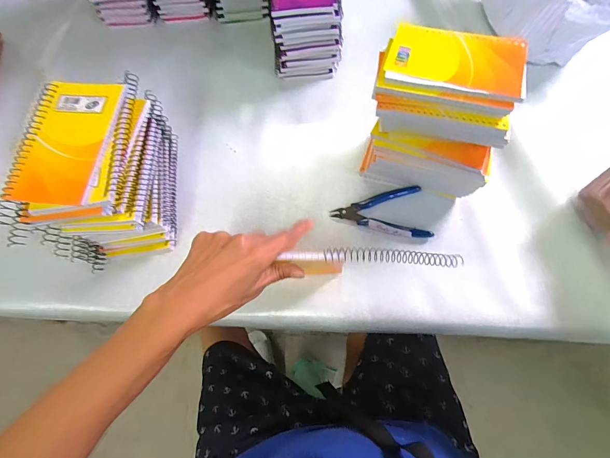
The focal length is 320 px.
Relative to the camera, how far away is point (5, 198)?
0.289m

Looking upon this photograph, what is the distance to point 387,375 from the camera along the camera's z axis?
0.487m

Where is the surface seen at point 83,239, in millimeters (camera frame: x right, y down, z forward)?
(-244, 12, 350)

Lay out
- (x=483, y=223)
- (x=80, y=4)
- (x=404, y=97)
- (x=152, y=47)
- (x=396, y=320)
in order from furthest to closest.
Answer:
(x=80, y=4) → (x=152, y=47) → (x=483, y=223) → (x=396, y=320) → (x=404, y=97)

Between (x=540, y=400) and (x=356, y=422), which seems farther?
(x=540, y=400)

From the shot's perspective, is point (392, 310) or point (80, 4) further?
point (80, 4)

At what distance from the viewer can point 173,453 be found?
42.68 inches

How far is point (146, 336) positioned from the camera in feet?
0.816

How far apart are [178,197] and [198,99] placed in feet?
0.575

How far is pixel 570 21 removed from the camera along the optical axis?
416 millimetres

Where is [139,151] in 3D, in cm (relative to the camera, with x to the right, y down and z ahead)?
(-17.9, -8.4, 34.2)

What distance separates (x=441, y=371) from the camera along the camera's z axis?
49.7 cm

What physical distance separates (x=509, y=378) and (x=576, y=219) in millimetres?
961

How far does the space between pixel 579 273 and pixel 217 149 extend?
1.595 feet

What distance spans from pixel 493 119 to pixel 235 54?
0.428 m

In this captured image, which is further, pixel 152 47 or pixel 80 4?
pixel 80 4

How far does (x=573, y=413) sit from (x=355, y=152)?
4.034ft

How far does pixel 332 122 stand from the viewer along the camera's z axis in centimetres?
47.6

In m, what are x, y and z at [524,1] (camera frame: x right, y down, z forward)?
(0.320, -0.332, 0.463)

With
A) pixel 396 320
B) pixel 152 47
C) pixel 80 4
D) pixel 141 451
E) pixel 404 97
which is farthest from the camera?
pixel 141 451

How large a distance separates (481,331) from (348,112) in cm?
34.0

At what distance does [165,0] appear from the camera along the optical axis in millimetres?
565

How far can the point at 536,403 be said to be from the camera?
106.9cm
